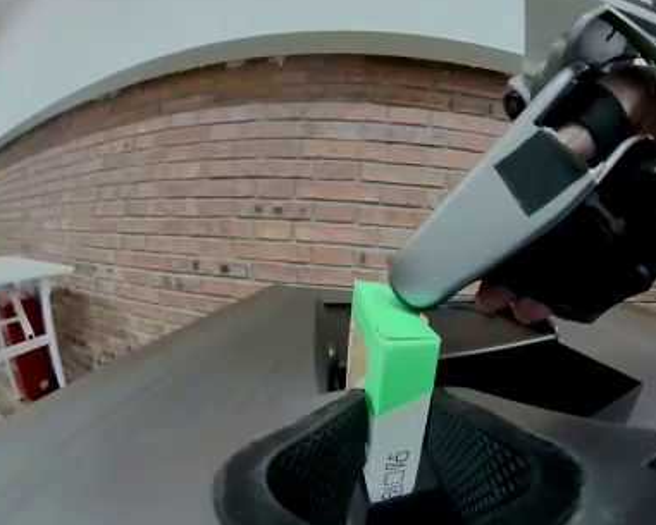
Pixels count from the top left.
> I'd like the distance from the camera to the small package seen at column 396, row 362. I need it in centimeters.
approx. 6.7 centimeters
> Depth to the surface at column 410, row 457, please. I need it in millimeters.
approx. 71 millimeters
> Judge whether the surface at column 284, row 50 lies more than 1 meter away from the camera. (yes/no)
no
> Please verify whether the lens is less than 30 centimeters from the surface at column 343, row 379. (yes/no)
yes
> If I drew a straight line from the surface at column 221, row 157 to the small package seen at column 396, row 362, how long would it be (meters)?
approx. 0.864 meters
